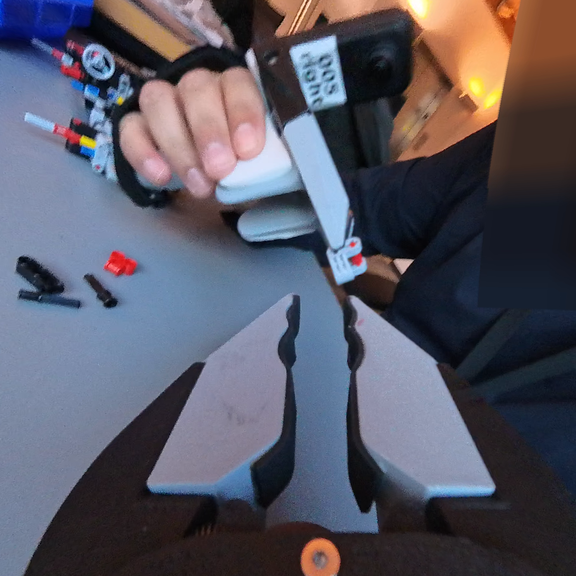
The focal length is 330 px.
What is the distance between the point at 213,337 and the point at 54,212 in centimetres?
12.5

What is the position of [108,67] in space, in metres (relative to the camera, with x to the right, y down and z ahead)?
(-0.162, -0.198, 0.359)

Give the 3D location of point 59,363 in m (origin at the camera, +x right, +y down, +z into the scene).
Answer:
(-0.102, 0.036, 0.159)

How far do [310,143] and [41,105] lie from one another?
0.944 feet

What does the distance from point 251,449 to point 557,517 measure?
0.059 meters

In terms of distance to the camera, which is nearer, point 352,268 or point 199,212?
point 352,268

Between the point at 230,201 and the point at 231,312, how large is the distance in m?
0.100

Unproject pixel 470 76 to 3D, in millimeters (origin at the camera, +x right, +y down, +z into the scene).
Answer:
(2705, -3023, 5023)

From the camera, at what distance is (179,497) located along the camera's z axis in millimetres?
60

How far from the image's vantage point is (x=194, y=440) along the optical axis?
2.80 inches

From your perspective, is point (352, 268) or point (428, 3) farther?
point (428, 3)

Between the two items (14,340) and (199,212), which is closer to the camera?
(14,340)

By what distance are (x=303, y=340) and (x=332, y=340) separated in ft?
0.130

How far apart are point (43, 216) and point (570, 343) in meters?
0.375

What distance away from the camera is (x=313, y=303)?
1.112 feet

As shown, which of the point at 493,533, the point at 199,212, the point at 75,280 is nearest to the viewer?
the point at 493,533

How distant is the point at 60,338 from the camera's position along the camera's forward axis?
6.66 inches

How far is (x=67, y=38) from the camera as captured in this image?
0.505 metres

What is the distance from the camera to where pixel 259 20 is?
9.659ft

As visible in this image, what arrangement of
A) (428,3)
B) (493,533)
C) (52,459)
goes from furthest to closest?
(428,3), (52,459), (493,533)

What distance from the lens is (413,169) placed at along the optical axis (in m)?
0.397

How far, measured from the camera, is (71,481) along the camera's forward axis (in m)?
0.125

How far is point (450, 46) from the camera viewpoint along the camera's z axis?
4.973 metres
